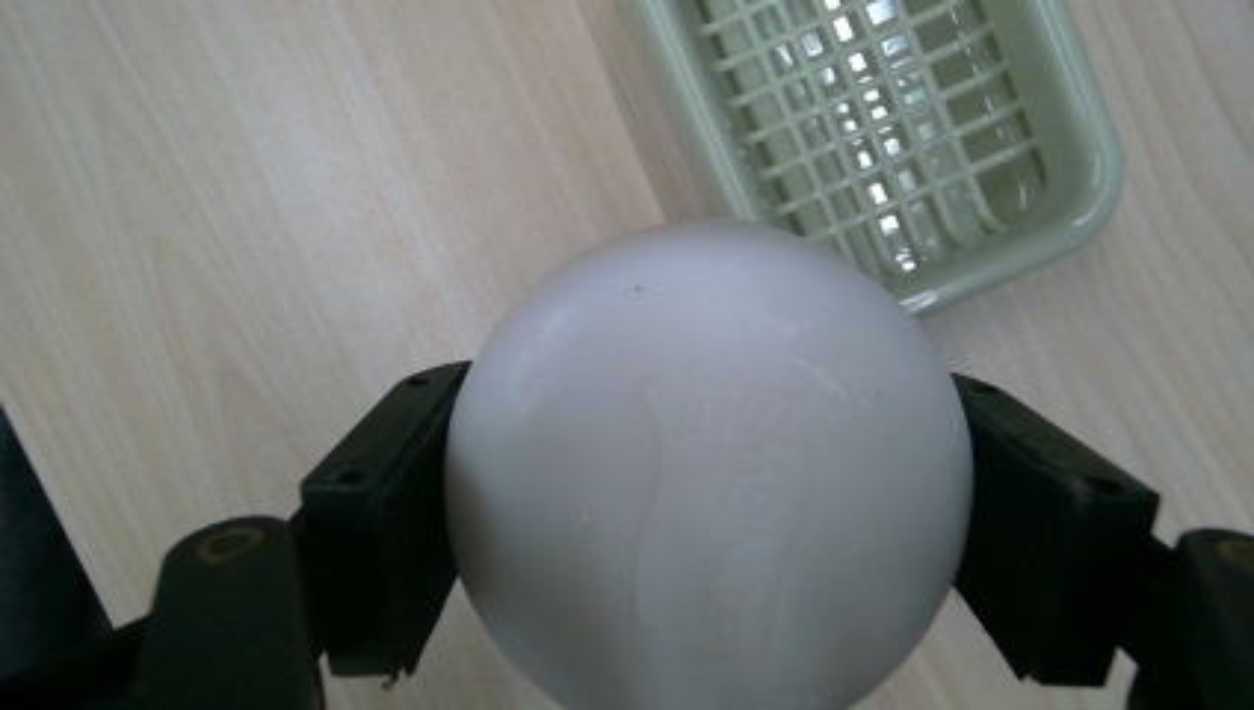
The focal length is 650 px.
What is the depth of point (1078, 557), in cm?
6.5
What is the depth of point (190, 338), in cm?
19.0
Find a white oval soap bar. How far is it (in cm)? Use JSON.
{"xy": [708, 471], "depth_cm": 6.6}
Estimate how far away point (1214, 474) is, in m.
0.177
